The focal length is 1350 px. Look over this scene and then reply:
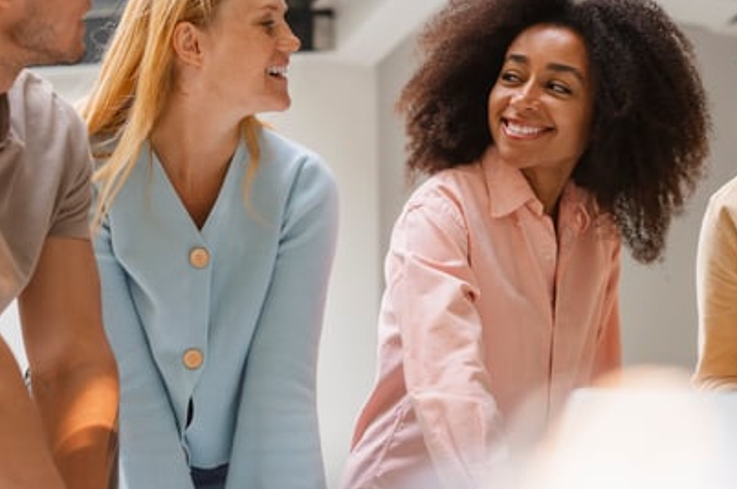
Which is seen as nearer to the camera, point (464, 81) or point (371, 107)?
point (464, 81)

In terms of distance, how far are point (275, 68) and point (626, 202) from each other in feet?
1.94

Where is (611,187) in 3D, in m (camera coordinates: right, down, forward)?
(0.39, -0.09, 2.13)

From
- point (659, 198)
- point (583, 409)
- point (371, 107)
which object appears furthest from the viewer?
point (371, 107)

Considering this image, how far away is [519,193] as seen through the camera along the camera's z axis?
6.70ft

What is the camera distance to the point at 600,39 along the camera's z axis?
7.17 feet

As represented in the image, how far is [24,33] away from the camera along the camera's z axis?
1.38 meters

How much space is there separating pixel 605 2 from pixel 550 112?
0.28 m

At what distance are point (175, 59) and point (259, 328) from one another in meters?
0.43

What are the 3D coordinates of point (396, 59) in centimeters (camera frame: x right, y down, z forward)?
(14, -91, 662)

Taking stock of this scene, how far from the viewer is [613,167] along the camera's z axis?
83.5 inches

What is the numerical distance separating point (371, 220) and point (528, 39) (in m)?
4.47

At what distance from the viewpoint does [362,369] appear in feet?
21.4

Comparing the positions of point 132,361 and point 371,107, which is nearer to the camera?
point 132,361

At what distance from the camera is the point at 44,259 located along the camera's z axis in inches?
59.1

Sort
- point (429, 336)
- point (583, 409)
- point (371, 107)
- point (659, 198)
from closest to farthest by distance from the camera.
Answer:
point (583, 409) < point (429, 336) < point (659, 198) < point (371, 107)

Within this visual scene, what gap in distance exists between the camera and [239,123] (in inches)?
81.5

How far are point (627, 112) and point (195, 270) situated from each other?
734mm

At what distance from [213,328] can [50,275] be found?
0.47 m

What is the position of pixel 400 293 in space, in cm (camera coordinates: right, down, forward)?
(5, 7, 196)

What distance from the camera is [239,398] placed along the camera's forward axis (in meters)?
1.97

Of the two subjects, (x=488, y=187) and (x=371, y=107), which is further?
(x=371, y=107)

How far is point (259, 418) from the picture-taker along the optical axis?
1925mm
